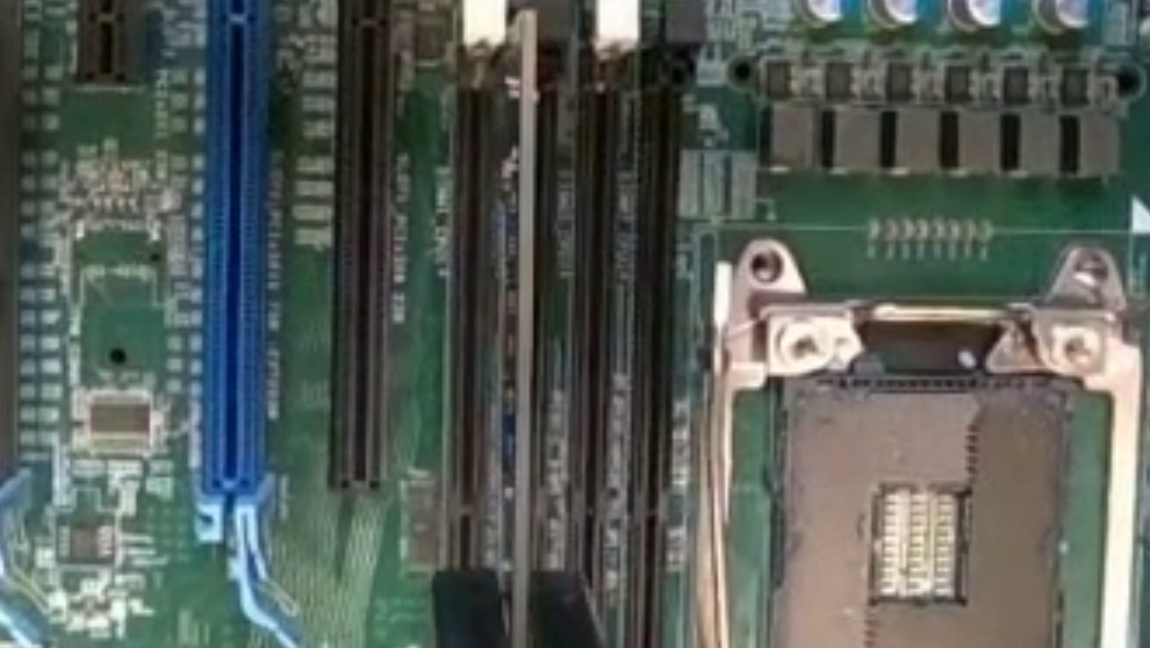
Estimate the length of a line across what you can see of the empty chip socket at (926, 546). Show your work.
Real size: about 4.8 cm
Edges: (783, 539), (1058, 553)
Size in the image = sqrt((1058 - 783)^2 + (553 - 539)^2) = 275 px
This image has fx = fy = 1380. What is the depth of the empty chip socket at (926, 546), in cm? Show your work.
Distance from the camera = focal length * real size / size in the image = 1380 * 4.8 / 275 = 24.1 cm
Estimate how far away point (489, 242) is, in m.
0.226
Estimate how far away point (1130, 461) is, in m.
0.233
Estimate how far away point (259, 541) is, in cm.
21.4
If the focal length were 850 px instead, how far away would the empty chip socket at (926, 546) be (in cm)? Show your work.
Distance from the camera = focal length * real size / size in the image = 850 * 4.8 / 275 = 14.8 cm
